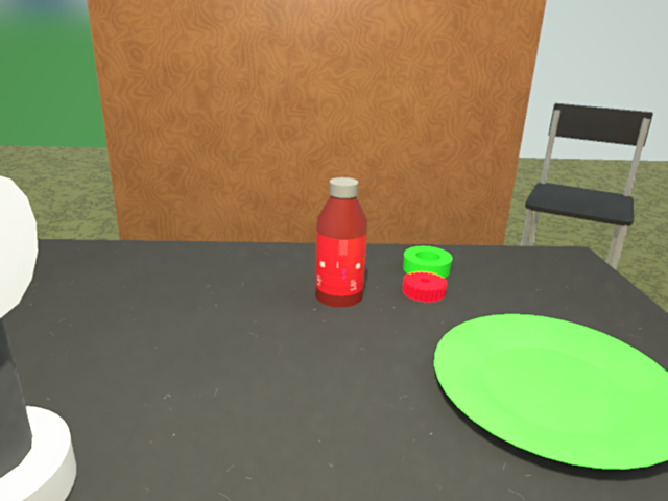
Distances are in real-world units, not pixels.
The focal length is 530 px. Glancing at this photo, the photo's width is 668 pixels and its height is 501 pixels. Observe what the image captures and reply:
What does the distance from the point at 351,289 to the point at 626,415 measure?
0.28 meters

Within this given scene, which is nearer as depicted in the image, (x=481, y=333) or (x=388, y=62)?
(x=481, y=333)

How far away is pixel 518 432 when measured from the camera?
40.3 centimetres

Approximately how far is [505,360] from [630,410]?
4.24 inches

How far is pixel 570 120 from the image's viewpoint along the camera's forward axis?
2.54 metres

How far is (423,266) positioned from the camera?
657 mm

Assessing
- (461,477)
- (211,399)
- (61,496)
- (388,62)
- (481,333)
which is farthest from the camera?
(388,62)

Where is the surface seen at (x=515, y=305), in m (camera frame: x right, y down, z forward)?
(0.207, 0.063, 0.610)

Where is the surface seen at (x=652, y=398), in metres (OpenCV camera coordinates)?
(0.268, 0.124, 0.449)

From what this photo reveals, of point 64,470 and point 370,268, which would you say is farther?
point 370,268

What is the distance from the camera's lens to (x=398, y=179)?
42.26 inches

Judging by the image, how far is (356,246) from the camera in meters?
0.57

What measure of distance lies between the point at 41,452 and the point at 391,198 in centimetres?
84.2

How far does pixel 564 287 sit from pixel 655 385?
0.21m

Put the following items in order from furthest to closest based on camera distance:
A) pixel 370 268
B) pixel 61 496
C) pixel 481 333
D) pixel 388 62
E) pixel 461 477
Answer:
1. pixel 388 62
2. pixel 370 268
3. pixel 481 333
4. pixel 461 477
5. pixel 61 496

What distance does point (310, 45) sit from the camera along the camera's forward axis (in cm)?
96.5

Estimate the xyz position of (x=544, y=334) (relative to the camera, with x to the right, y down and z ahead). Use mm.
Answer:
(211, 84, 536)

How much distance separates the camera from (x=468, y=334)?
52.6cm

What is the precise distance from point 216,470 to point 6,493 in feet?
0.41

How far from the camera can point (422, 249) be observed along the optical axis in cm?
69.9

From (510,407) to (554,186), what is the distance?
244.2 cm

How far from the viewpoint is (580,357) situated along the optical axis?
0.51m
